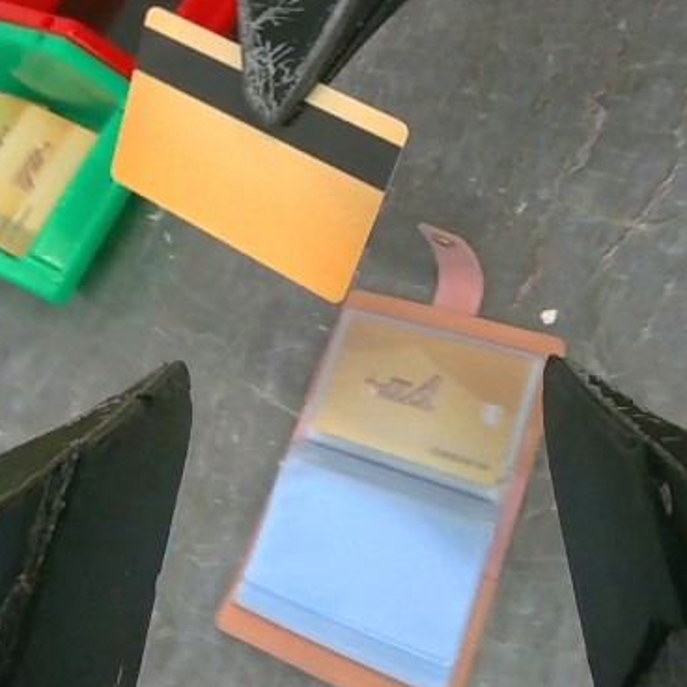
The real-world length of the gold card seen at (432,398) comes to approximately 0.092 m.
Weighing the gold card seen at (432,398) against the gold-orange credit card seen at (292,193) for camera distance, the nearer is the gold-orange credit card.
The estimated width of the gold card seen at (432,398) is 0.057 m.
